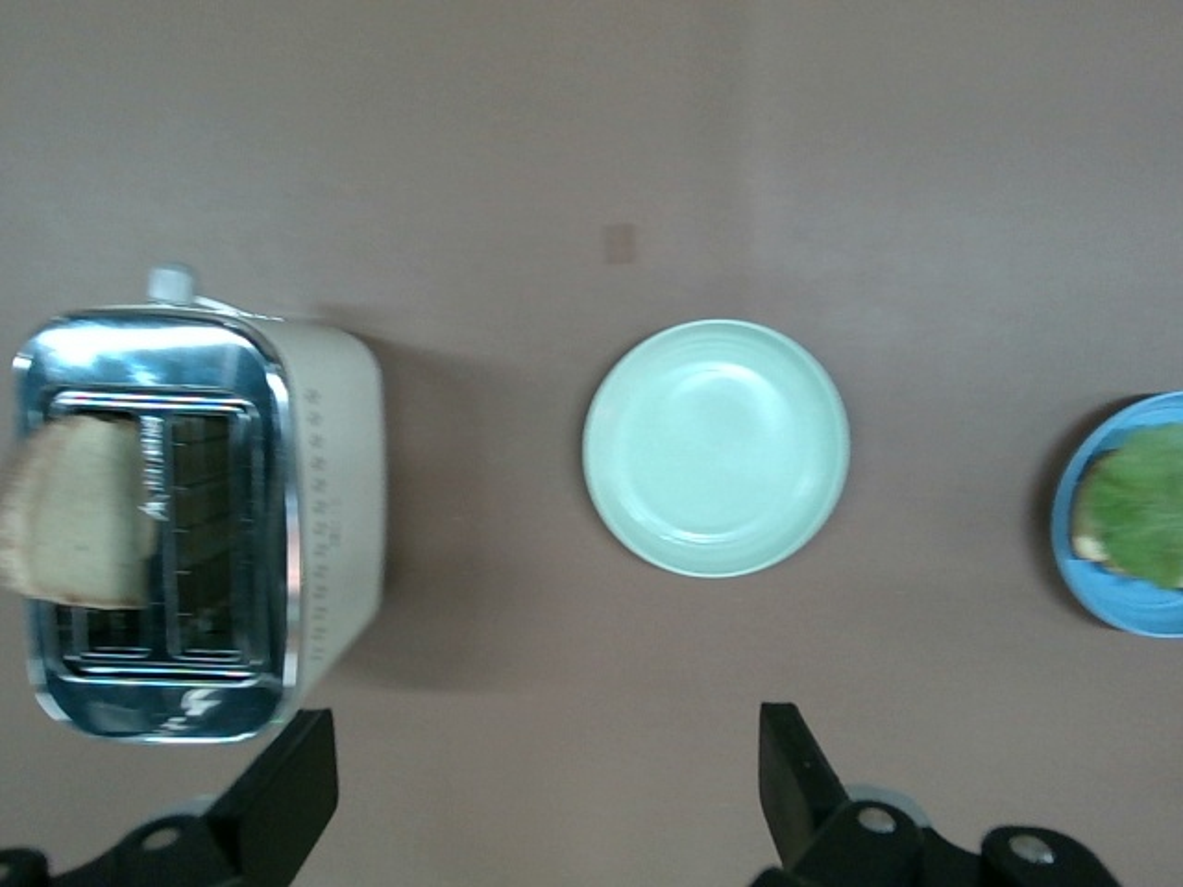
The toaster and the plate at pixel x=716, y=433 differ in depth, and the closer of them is the toaster.
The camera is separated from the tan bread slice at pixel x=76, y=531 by 37.4 centimeters.
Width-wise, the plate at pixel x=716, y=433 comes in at 20.3 centimeters.
